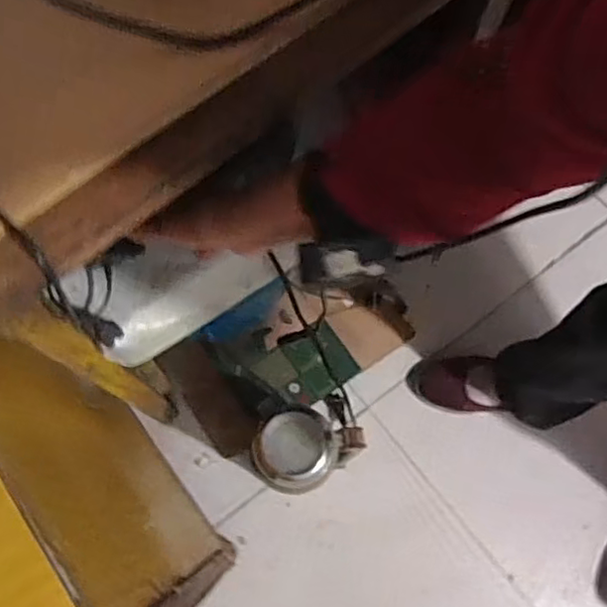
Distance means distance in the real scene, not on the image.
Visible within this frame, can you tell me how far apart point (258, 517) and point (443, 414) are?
38.7 centimetres

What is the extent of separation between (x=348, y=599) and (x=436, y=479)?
0.26 metres

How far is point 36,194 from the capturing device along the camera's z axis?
15.44 inches

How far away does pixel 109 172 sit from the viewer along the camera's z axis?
41.0 cm

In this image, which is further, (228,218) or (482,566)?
(482,566)

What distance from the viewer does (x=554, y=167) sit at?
1.242 feet

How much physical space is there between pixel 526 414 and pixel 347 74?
0.74 m

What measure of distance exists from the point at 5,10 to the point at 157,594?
45.9 centimetres

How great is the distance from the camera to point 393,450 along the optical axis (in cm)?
113.2

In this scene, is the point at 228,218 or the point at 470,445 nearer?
the point at 228,218

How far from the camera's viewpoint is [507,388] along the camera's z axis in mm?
989

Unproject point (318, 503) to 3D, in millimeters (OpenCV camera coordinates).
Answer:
(23, 356, 1093)

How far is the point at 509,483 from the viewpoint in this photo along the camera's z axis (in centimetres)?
112.3

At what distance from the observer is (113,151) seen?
16.27 inches

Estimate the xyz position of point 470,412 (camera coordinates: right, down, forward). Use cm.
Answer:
(29.4, 19.8, 114.9)

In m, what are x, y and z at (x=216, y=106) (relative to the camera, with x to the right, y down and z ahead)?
(-0.063, -0.138, 0.433)

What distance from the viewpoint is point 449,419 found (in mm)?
1160

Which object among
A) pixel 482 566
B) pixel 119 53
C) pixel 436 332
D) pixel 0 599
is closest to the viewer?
pixel 0 599

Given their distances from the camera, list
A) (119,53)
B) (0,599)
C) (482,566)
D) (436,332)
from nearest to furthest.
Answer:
(0,599) → (119,53) → (482,566) → (436,332)

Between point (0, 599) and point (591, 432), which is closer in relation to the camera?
point (0, 599)

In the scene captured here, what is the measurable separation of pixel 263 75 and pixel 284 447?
1.562ft

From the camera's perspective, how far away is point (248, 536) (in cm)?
107.4

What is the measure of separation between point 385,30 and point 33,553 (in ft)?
1.38
